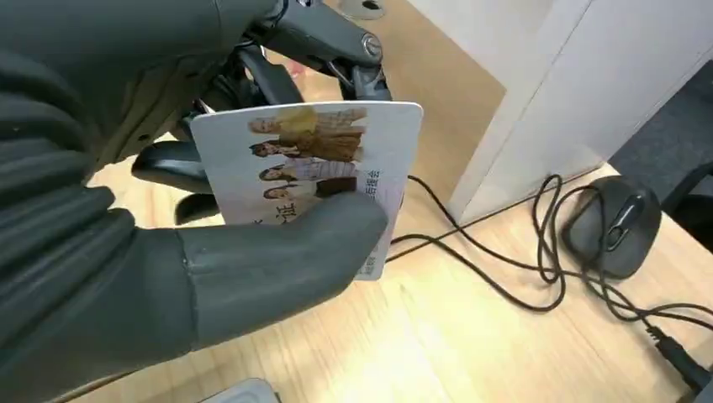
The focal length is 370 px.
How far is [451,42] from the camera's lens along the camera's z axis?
399 mm

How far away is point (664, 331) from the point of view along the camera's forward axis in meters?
0.226

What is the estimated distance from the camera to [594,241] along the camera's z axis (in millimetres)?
245

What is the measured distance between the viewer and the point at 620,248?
239 millimetres

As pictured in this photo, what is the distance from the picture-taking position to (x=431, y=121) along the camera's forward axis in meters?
0.316

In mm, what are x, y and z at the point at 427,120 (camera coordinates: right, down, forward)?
(63, -72, 316)

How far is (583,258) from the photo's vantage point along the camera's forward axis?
245 millimetres

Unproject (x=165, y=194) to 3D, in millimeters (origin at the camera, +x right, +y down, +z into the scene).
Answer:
(-128, -6, 244)

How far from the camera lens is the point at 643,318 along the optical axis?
0.226 meters

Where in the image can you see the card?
(311,168)

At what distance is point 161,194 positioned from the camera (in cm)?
24.4
